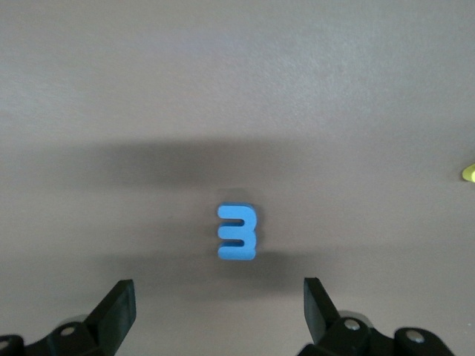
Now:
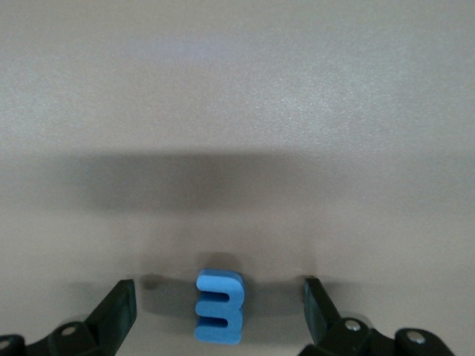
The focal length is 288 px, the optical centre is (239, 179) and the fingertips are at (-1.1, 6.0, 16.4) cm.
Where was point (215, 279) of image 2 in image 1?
[233, 207]
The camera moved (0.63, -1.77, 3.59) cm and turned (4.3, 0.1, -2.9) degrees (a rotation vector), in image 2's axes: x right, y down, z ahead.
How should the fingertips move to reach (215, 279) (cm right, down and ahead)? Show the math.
Match in image 1: (233, 207)
Lens distortion: small
Corrected for the turn = (233, 207) rotated by (-4.3, -0.1, 2.9) degrees = (230, 229)
Disparity in y = 229 - 279 = -50 px
Pixels from centre = 229 - 179 = 50 px
Depth = (focal length * move down - pixels from centre * move ahead) / disparity = (288 * (-1.77) - 50 * 3.59) / (-50) = (-509.76 - 179.5) / (-50) = -689.26 / (-50) = 13.8 cm
Right of the camera = (x - centre x) * depth / focal length = (215 - 239) * 13.8 / 288 = -1.2 cm
Down from the camera = (y - centre y) * depth / focal length = (279 - 179) * 13.8 / 288 = 4.8 cm
From the fingertips = (right, down, depth) - fingertips = (-1.2, 4.8, 13.8) - (-1.1, 6.0, 16.4) = (-0.1, -1.2, -2.6) cm
Would the fingertips close on that exact spot? maybe
